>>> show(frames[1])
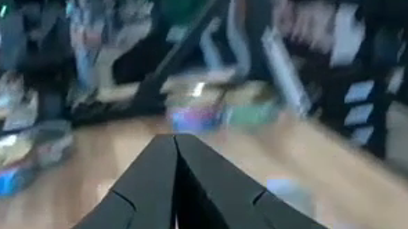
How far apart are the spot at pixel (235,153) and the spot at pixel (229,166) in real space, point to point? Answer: approximately 508 millimeters
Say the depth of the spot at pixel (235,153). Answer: approximately 594 millimeters
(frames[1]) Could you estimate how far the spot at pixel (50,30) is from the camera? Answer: approximately 530 millimeters
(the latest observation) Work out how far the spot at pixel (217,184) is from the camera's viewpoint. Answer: approximately 80 millimeters
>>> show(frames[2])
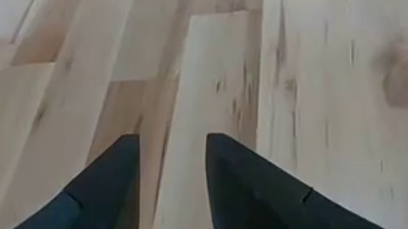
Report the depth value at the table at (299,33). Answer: approximately 251 millimeters
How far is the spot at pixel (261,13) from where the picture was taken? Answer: approximately 267 millimeters
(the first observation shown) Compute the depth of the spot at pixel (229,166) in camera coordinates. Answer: approximately 89 millimeters
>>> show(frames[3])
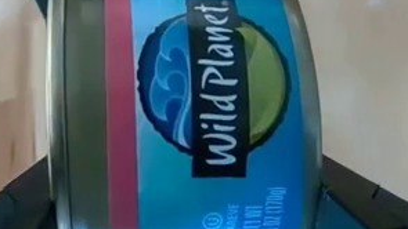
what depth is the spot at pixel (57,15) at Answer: approximately 76 millimeters
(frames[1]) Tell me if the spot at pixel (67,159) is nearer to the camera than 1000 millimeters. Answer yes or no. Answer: yes
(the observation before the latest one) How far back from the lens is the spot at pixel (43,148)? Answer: approximately 246 millimeters
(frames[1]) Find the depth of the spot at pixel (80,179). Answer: approximately 550 millimeters
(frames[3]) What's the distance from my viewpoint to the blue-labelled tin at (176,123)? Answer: approximately 76 millimeters
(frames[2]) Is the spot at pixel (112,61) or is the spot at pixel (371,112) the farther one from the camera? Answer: the spot at pixel (112,61)
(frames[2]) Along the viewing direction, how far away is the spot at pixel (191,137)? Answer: approximately 229 millimeters
